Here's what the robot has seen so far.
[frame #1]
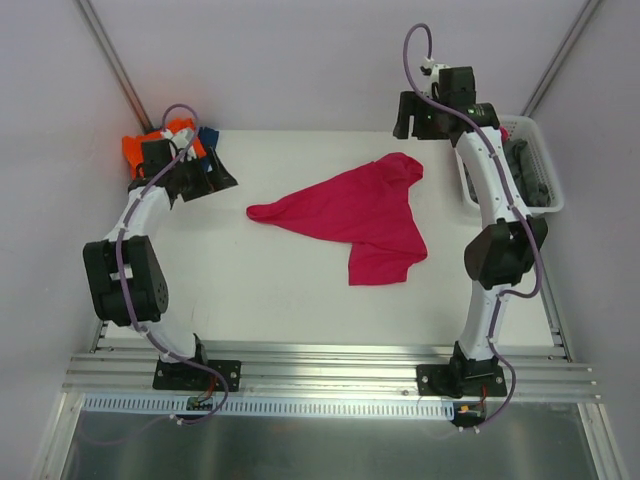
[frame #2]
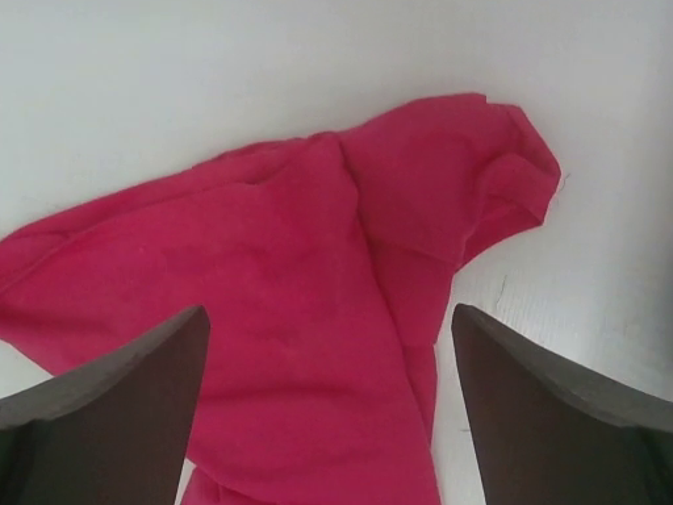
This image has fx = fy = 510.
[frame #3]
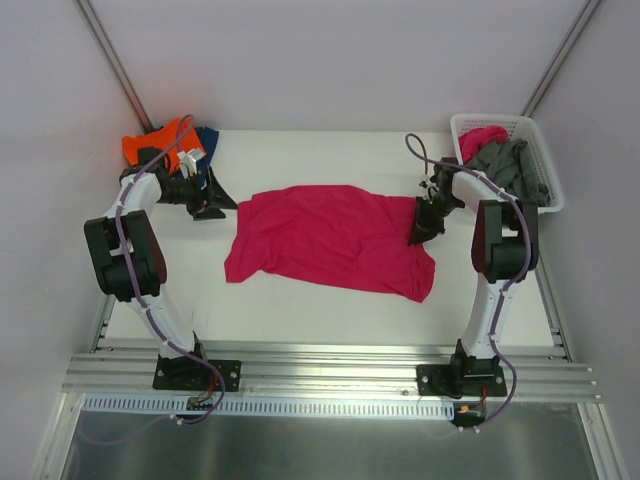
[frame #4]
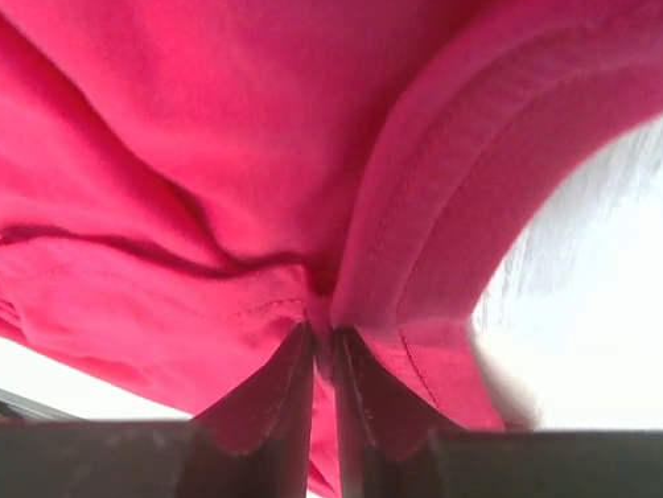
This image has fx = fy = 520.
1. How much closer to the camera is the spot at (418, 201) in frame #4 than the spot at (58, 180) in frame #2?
341 mm
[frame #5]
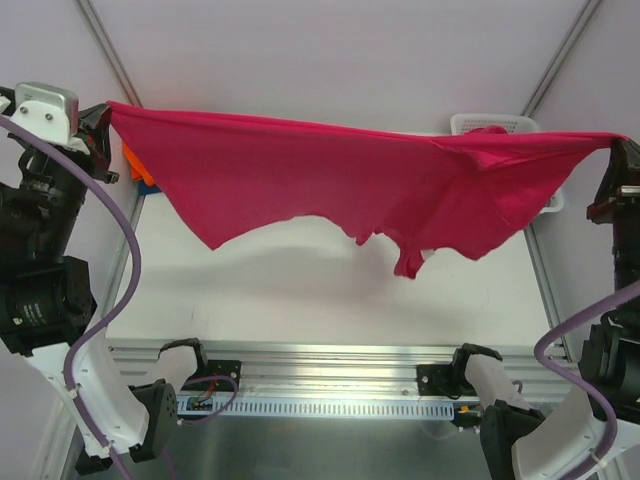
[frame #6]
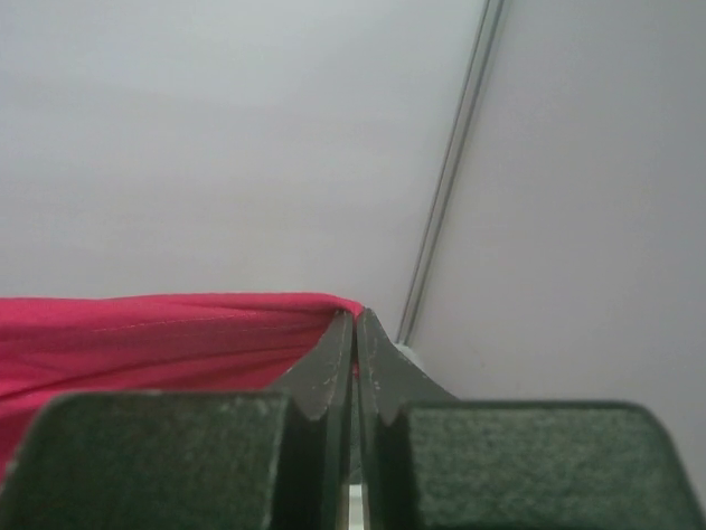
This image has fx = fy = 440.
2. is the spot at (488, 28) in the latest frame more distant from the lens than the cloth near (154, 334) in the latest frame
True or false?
true
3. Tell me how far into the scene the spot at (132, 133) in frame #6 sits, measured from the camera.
710 mm
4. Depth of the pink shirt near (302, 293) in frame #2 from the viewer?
386 mm
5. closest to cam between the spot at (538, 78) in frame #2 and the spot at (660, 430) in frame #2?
the spot at (660, 430) in frame #2
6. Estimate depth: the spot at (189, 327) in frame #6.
159 mm
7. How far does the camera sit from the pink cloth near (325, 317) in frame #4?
139 mm
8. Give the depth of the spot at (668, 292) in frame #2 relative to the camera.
352 mm
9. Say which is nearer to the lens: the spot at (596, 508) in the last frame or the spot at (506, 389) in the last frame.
the spot at (596, 508) in the last frame
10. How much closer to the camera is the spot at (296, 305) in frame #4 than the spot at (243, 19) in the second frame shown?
269 mm
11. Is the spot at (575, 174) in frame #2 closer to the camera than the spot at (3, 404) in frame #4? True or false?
true
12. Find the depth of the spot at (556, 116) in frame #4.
83 mm
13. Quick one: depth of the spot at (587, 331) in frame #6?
463 mm
